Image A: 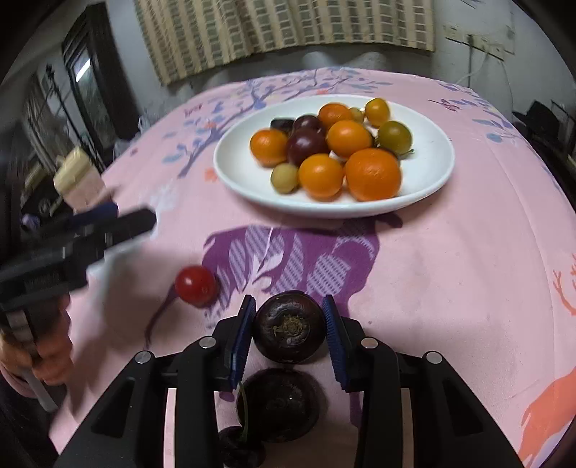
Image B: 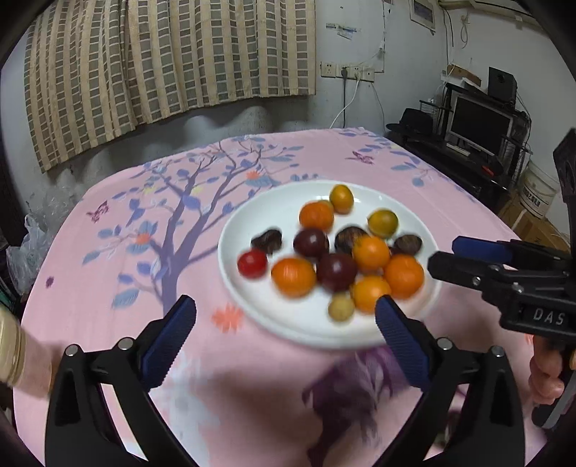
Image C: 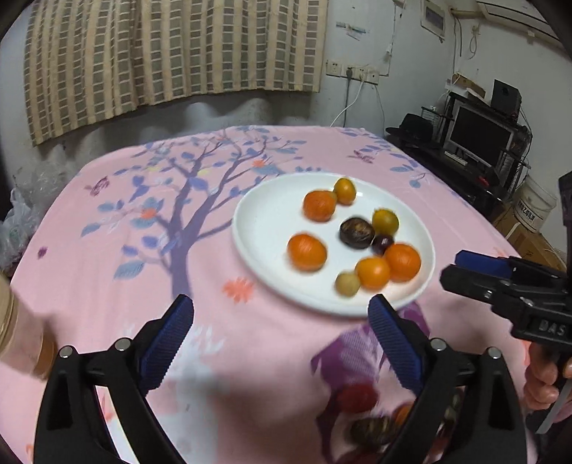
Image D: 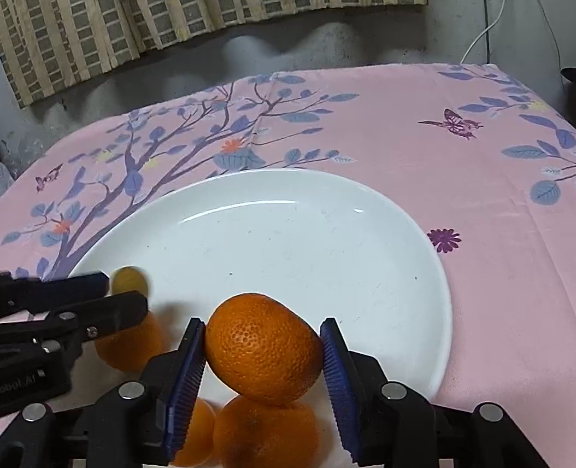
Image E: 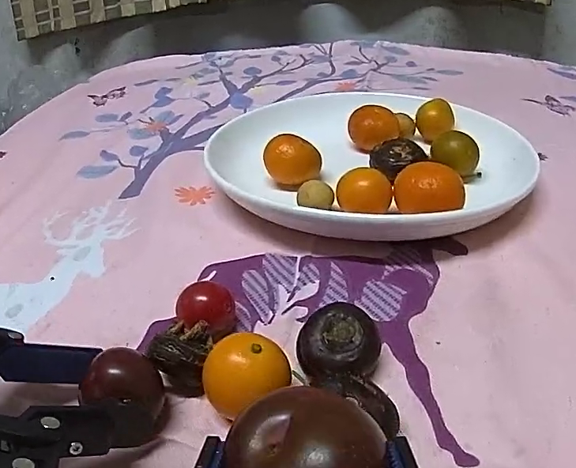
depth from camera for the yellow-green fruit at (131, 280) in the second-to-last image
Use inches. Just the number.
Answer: 6.8
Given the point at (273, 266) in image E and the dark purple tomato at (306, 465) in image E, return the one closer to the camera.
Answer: dark purple tomato at (306, 465) in image E
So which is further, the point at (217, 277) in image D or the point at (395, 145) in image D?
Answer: point at (395, 145) in image D
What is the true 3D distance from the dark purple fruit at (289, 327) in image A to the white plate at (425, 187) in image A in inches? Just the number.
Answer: 5.3
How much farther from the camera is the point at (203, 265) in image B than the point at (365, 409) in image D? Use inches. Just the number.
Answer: 7.3
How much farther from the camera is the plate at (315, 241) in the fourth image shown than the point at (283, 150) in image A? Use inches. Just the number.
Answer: 1.4
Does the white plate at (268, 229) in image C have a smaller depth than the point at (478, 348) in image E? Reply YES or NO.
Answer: NO
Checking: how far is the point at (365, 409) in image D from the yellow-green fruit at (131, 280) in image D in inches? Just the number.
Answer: 5.8
